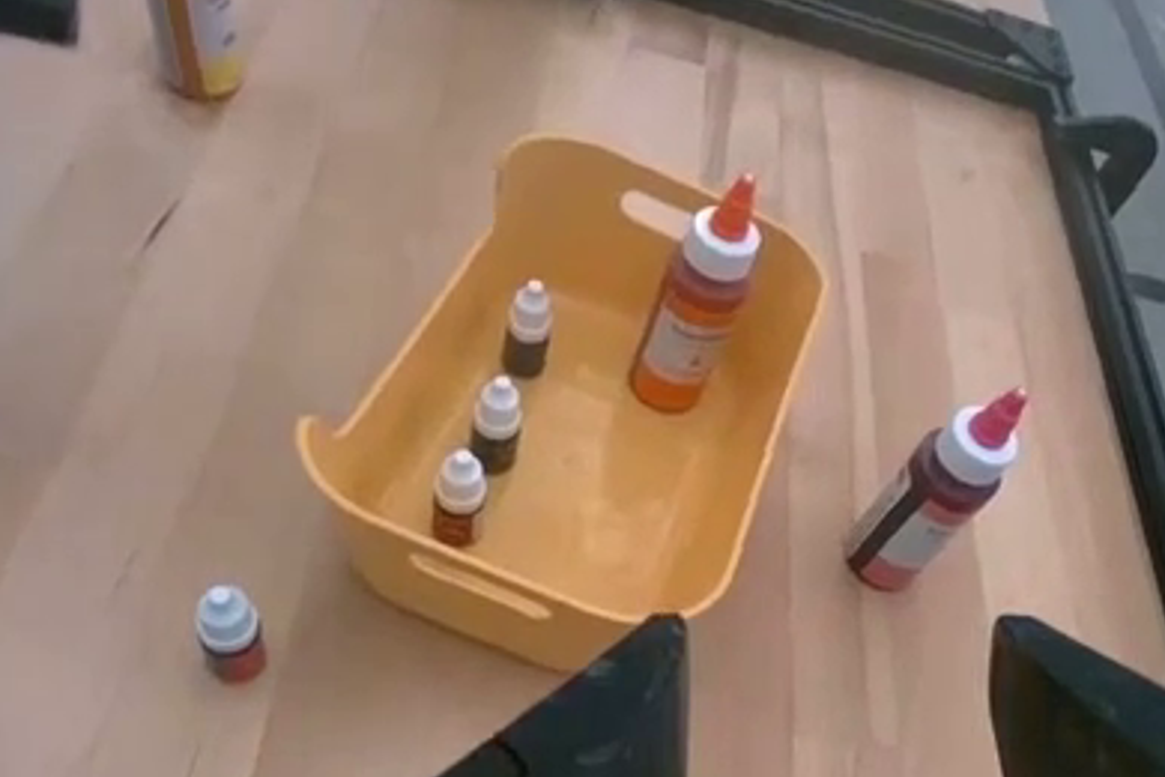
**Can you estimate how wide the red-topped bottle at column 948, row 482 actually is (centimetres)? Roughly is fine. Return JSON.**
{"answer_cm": 3}

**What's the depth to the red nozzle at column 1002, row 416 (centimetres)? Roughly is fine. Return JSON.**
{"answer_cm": 35}

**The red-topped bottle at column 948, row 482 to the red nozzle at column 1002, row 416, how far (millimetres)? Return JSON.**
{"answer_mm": 33}

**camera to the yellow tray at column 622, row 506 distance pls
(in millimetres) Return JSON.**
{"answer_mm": 406}

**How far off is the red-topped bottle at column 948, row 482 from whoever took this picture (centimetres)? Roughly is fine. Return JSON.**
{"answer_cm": 37}

